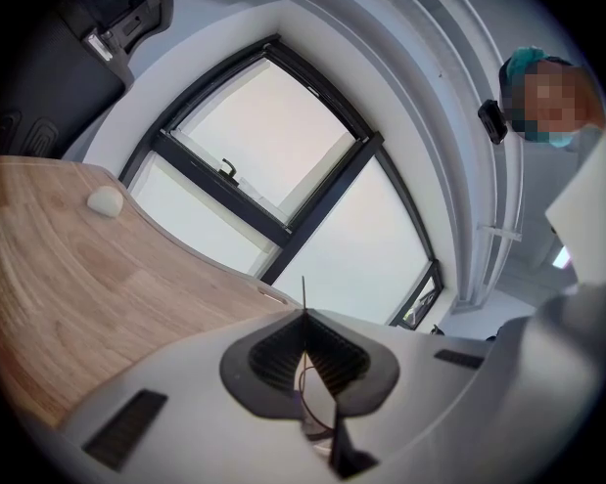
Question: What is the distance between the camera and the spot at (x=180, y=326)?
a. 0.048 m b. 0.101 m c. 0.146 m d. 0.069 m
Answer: c.

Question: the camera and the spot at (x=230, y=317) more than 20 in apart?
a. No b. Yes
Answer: a.

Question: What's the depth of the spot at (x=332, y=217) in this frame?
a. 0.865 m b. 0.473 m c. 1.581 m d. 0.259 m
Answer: a.

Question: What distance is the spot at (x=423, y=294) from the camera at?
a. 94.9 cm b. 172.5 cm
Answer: b.

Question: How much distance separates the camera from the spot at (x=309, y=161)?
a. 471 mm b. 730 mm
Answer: b.

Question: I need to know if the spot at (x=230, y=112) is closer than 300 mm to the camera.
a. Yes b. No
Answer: b.

